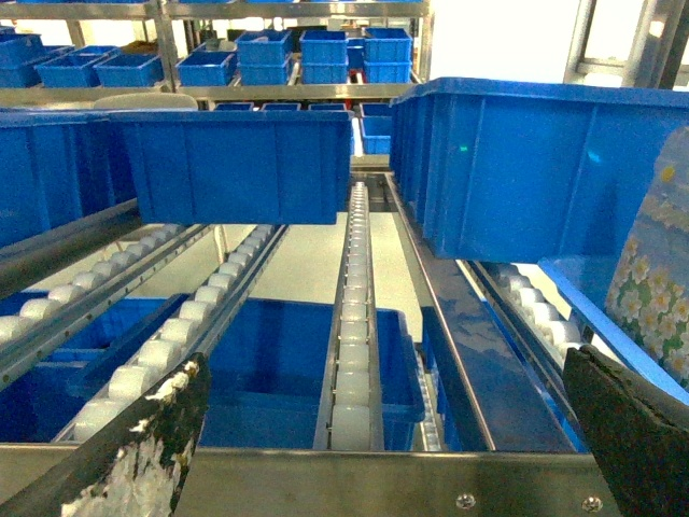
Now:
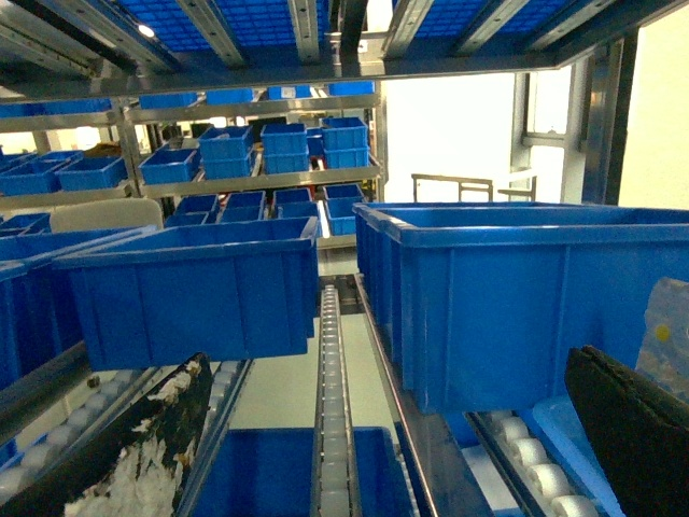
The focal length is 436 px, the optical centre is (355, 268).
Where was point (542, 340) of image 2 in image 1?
[556, 199]
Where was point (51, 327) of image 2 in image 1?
[106, 181]
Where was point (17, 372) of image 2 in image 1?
[79, 210]
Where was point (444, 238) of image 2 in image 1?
[477, 85]
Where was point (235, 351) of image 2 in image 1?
[270, 216]
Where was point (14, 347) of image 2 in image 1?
[77, 189]
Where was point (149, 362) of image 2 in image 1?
[192, 219]
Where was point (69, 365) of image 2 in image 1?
[122, 215]
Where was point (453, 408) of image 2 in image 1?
[467, 255]
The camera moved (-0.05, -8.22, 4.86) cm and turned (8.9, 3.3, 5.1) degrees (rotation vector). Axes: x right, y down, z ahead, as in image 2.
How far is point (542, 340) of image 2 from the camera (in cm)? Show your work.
Match in image 1: (556, 199)
Lens distortion: small
With the camera's turn undone = (556, 199) rotated by (-8.9, -3.3, -5.1) degrees = (520, 252)
Shift in y = 252 - 340 = -88 px
Pixels from centre = 252 - 268 = -16 px
Depth = (focal length * move down - pixels from centre * move ahead) / shift = (436 * (-8.22) - (-16) * 4.86) / (-88) = (-3583.92 - (-77.76)) / (-88) = -3506.16 / (-88) = 39.8 cm
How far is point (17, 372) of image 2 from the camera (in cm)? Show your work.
Match in image 1: (79, 210)
Lens distortion: small
With the camera's turn undone = (79, 210) rotated by (-8.9, -3.3, -5.1) degrees = (43, 304)
Shift in y = 304 - 372 = -68 px
Pixels from centre = 304 - 268 = 36 px
Depth = (focal length * move down - pixels from centre * move ahead) / shift = (436 * (-8.22) - 36 * 4.86) / (-68) = (-3583.92 - 174.96) / (-68) = -3758.88 / (-68) = 55.3 cm
